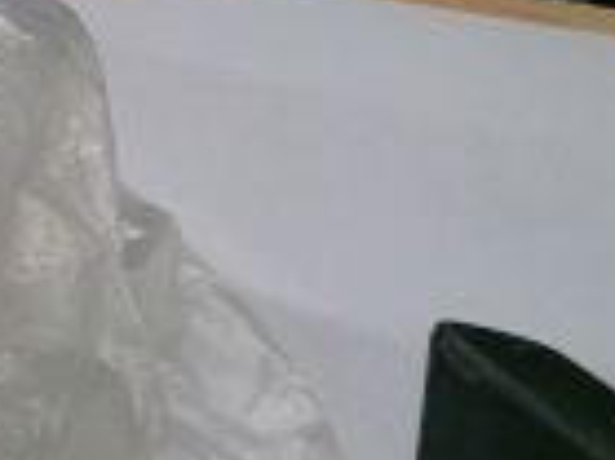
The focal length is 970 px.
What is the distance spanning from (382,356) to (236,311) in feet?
0.14

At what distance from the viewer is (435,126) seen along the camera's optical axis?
1.177 ft

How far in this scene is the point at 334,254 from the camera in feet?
1.00

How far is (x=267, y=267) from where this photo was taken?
299 mm

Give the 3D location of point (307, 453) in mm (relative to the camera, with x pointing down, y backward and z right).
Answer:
(54, -239, 0)

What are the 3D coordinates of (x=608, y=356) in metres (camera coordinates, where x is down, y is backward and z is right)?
(0.034, -0.277, 0.076)

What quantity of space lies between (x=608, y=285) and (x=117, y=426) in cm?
14.8

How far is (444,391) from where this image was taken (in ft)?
0.33

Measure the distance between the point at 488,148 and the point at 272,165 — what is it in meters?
0.07

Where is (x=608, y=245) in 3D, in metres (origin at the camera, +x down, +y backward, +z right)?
(0.006, -0.311, 0.084)

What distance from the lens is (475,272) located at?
0.30 metres

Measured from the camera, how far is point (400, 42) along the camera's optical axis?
40.2cm

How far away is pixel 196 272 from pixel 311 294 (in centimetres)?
3.4

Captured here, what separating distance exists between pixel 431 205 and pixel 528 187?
0.101 ft

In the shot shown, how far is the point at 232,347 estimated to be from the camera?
266 mm

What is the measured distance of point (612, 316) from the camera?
28.8cm

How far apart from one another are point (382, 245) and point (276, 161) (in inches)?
2.14

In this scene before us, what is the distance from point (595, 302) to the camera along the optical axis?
29.2 centimetres
